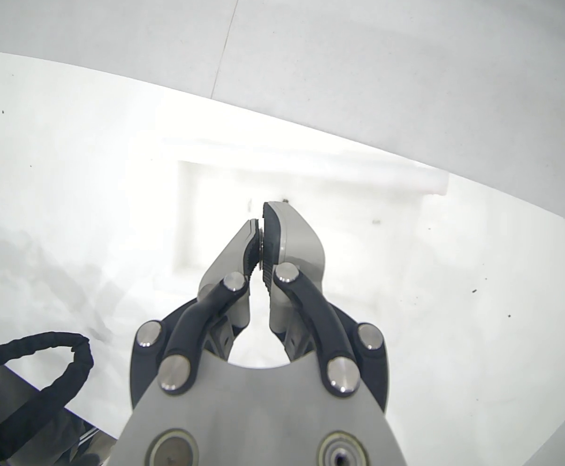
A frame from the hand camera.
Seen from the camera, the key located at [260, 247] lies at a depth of 11.9 centimeters.
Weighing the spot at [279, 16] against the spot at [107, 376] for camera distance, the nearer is the spot at [107, 376].
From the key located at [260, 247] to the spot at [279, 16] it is 92.1 centimeters.
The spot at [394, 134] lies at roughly 72.8 centimeters from the camera.
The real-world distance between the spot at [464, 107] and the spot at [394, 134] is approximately 24.5 centimeters.
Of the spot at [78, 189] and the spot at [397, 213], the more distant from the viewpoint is the spot at [78, 189].
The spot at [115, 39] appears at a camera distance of 71.1 centimeters.
